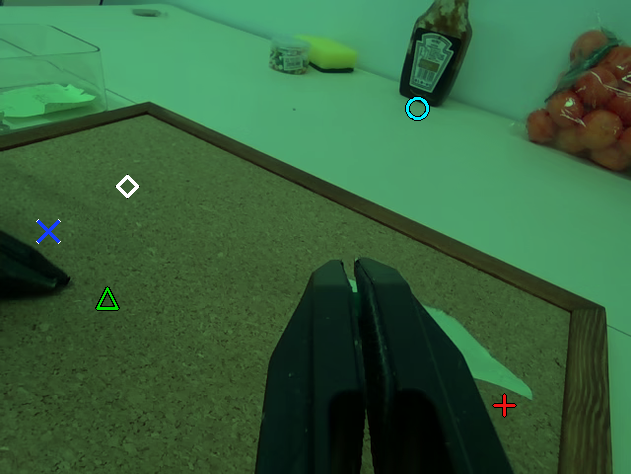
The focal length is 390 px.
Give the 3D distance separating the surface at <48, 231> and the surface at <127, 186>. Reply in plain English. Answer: Between the surface at <48, 231> and the surface at <127, 186>, the distance is 5.8 centimeters.
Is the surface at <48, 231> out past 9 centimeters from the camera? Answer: Yes.
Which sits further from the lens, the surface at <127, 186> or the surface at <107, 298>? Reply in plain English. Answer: In terms of distance to the camera, between the surface at <107, 298> and the surface at <127, 186> the larger belongs to the surface at <127, 186>.
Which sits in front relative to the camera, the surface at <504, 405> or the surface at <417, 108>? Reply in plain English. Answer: Weighing the surface at <504, 405> against the surface at <417, 108> for camera distance, the nearer is the surface at <504, 405>.
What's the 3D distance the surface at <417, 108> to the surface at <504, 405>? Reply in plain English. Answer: Straight-line distance, the surface at <417, 108> to the surface at <504, 405>: 44.5 centimeters.
